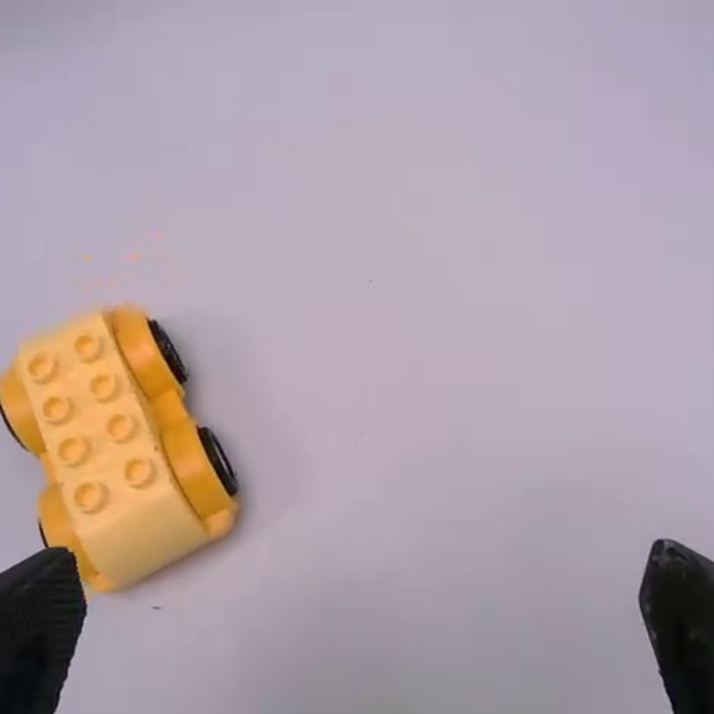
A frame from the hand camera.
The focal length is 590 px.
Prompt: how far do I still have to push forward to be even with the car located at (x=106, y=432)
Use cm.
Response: about 8.2 centimetres

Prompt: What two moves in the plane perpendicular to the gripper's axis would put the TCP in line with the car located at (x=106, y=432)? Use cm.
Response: left by 7.8 centimetres / down by 2.5 centimetres

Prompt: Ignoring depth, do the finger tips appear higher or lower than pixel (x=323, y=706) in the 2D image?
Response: higher

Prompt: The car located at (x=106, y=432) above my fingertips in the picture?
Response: yes

